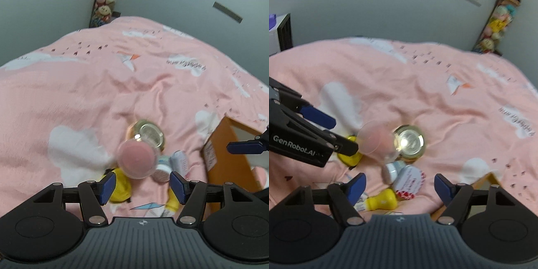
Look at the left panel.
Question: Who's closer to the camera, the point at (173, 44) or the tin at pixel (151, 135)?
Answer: The tin at pixel (151, 135), by the look of it.

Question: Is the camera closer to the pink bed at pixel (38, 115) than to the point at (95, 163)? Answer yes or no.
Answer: Yes

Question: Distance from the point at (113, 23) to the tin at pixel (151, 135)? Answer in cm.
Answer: 81.3cm or so.

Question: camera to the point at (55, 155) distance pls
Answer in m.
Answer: It's about 0.154m away.

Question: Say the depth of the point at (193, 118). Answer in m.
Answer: 0.347m or so.

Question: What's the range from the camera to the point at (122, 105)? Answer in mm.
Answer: 293mm.

